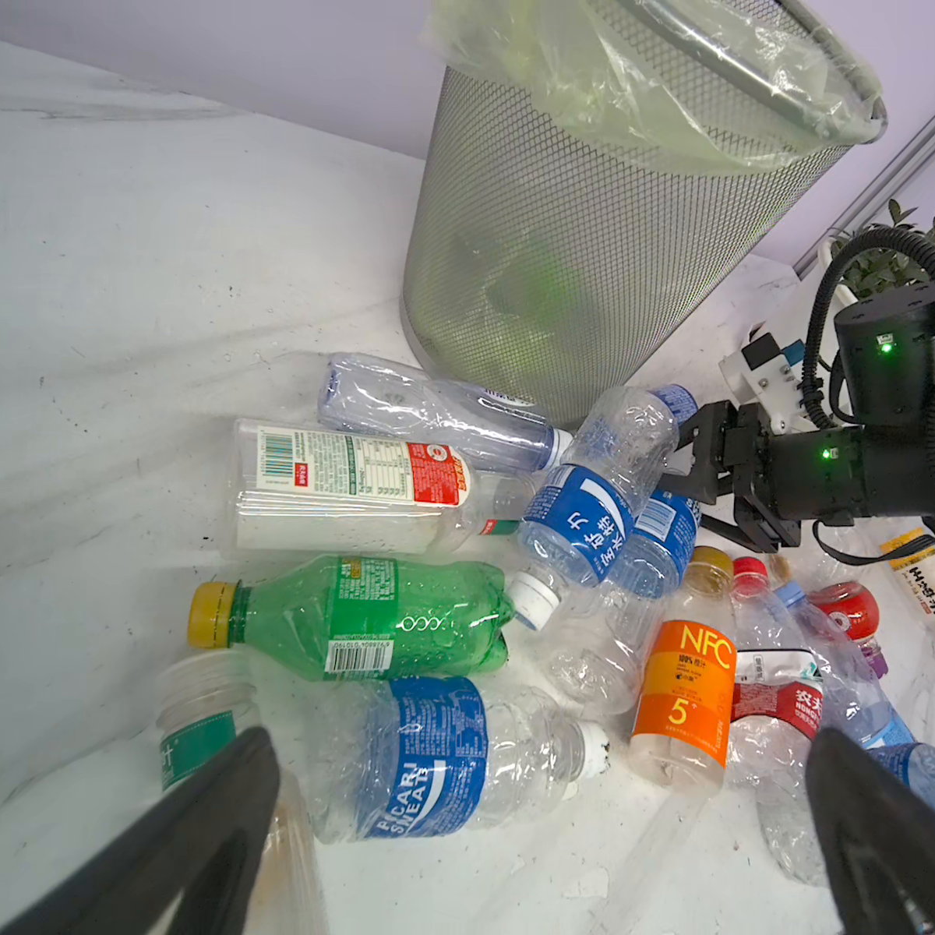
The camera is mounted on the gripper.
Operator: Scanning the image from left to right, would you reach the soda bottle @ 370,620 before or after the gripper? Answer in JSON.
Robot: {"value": "before"}
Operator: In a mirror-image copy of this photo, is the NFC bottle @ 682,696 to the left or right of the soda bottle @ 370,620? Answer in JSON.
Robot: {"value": "left"}
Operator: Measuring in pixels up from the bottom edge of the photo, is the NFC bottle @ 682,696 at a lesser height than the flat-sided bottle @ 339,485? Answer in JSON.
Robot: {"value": "yes"}
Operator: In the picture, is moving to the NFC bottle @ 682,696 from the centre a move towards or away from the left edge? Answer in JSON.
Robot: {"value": "away from"}
